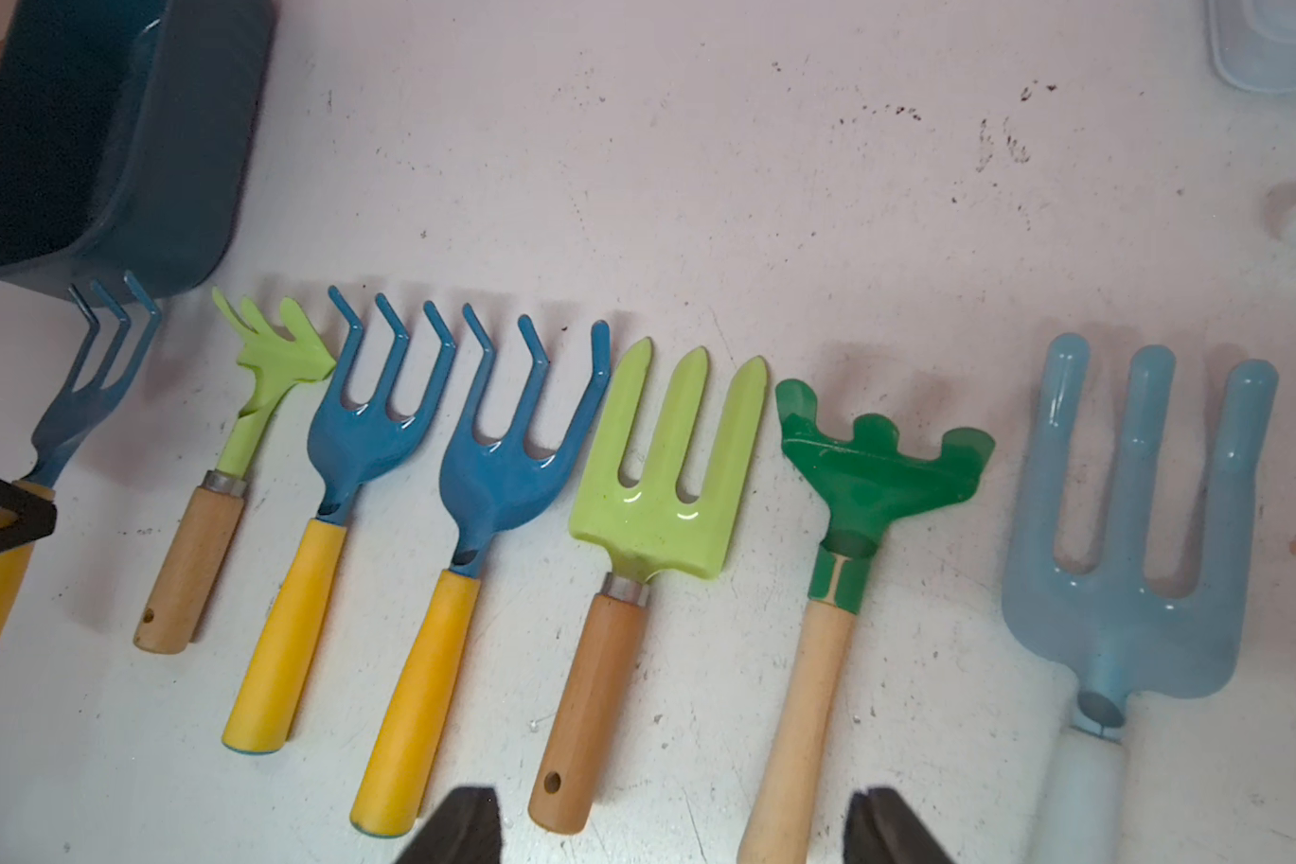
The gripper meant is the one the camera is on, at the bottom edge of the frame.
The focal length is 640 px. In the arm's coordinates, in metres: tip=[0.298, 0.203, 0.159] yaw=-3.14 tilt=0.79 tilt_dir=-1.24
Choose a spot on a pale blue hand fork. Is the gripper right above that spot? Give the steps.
Pale blue hand fork: at (1134, 640)
Where the gripper would land: (809, 735)
Gap right in the image ≈ 0.101 m
Gap up in the image ≈ 0.030 m
Image right, in the arm's axes = (cos(yaw), sin(yaw)) = (cos(-3.14), sin(-3.14)) = (-1.000, -0.002)
Image up, in the arm's axes = (-sin(yaw), cos(yaw)) = (0.002, -1.000)
Move = gap right × image right + gap up × image up = 0.101 × (-1.000, -0.002) + 0.030 × (0.002, -1.000) = (-0.101, -0.030) m
New position = tip + move = (0.298, 0.203) + (-0.101, -0.030) = (0.197, 0.173) m
Length of the move = √((-0.101)² + (-0.030)²) = 0.105 m
Lined up (within 0.02 m)? 0.105 ≥ 0.02, so no
